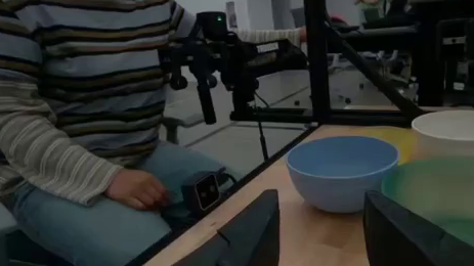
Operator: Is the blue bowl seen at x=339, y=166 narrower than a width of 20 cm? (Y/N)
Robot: Y
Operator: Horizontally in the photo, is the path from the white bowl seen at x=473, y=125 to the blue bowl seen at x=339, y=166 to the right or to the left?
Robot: Left
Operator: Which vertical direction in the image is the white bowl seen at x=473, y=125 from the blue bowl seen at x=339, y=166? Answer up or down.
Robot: Up
